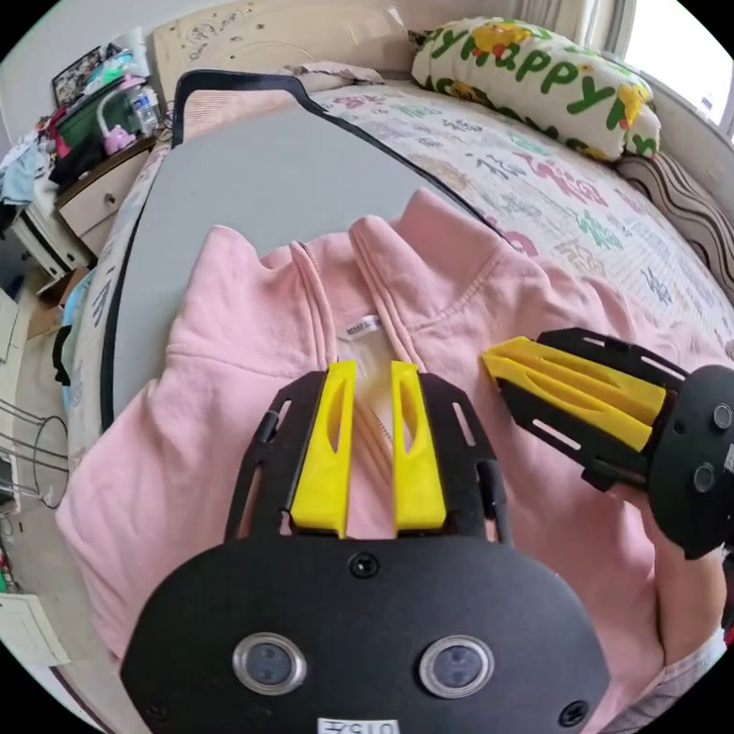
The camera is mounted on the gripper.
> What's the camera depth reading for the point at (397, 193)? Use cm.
32.4 cm or so.
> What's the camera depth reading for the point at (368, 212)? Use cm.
30.3 cm or so.
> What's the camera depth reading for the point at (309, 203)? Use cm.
31.7 cm or so.
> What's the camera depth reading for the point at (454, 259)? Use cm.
21.5 cm or so.
